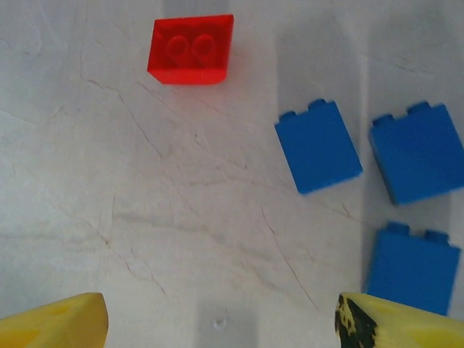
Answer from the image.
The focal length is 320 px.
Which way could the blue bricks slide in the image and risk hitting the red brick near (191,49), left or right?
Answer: Left.
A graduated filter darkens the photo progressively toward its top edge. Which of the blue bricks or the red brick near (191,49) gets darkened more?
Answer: The red brick.
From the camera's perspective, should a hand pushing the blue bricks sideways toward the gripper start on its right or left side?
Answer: Right.
